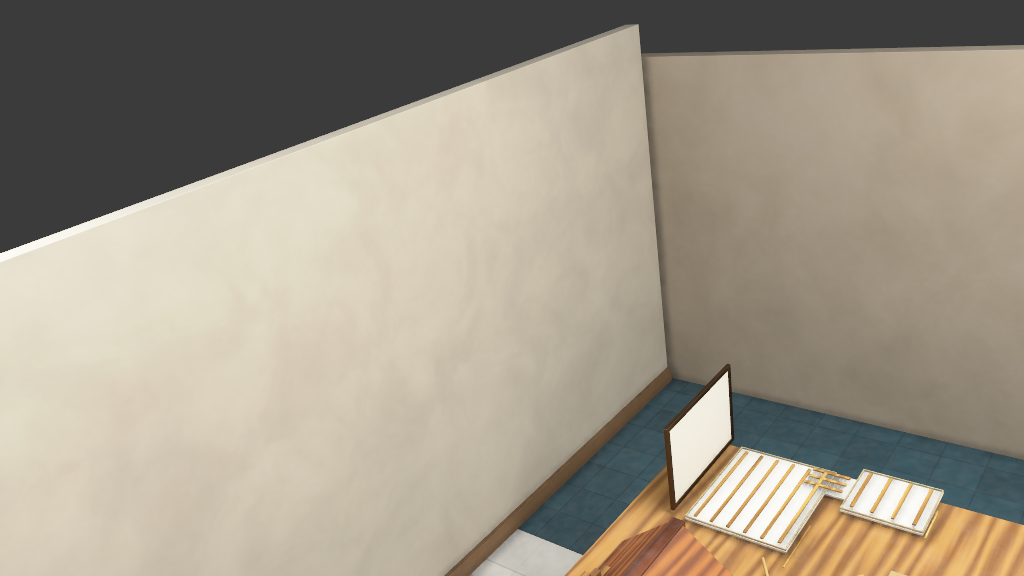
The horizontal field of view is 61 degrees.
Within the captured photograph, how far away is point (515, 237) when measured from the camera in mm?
3460

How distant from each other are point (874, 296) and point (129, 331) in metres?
2.974

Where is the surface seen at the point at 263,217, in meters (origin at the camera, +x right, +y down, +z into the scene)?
(-0.719, -0.204, 2.529)

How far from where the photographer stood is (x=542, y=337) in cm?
370.4

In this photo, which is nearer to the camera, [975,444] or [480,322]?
[480,322]

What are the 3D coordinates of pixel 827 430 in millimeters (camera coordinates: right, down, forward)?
(1460, 659, 4046)

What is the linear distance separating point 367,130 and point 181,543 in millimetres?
1350

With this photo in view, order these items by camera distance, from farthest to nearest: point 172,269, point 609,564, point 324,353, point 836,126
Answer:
point 836,126, point 324,353, point 172,269, point 609,564

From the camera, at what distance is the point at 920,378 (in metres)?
3.800

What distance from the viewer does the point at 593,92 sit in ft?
12.253

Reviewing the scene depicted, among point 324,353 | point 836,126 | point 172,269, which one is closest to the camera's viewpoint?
point 172,269

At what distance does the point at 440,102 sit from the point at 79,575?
1.805 metres

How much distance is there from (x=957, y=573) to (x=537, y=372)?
6.100 feet

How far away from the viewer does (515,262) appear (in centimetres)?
348.4

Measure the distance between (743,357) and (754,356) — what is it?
0.200 feet

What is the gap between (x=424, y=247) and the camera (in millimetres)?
3067

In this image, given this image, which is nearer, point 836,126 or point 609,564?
point 609,564

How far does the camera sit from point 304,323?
2702 millimetres

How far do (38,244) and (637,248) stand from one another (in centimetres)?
274.9

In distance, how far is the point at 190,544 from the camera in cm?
249.7

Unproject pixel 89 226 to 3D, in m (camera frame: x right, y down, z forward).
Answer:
(-1.043, -0.152, 2.159)

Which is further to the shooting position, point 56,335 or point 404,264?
point 404,264

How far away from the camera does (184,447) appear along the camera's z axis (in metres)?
2.436
